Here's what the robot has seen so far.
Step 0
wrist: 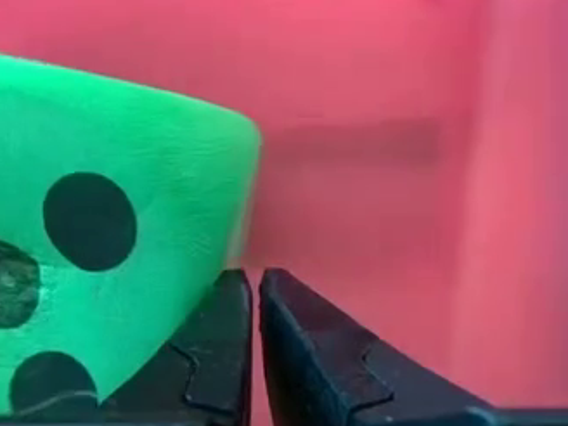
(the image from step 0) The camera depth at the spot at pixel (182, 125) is 101 mm.
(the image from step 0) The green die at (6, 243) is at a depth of 97 mm.
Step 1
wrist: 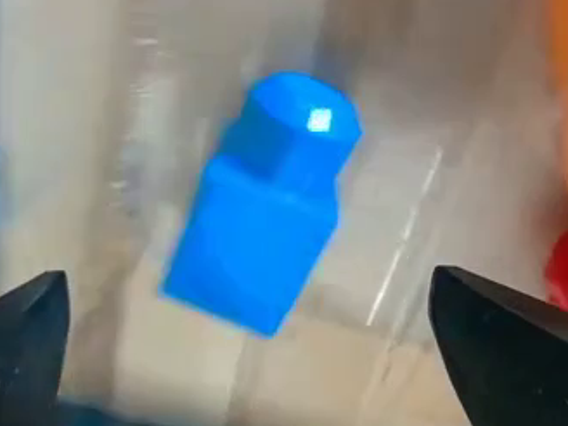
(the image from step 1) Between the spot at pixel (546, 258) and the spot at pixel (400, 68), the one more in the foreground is the spot at pixel (400, 68).
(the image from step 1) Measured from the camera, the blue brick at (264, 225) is 128 mm away.
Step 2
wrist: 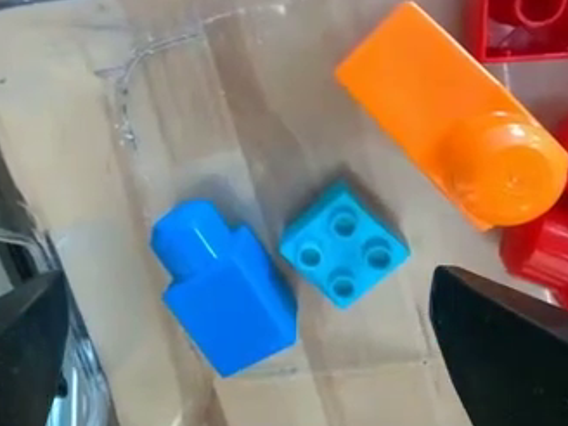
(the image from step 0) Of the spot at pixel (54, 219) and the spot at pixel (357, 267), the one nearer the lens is the spot at pixel (54, 219).
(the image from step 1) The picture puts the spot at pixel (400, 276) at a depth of 176 mm.
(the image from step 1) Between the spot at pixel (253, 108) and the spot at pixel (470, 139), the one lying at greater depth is the spot at pixel (470, 139).
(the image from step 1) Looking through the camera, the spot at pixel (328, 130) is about 124 mm away.
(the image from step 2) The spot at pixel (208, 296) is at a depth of 196 mm.
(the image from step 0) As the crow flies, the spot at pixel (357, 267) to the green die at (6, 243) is 109 mm.
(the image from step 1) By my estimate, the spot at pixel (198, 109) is 154 mm from the camera.
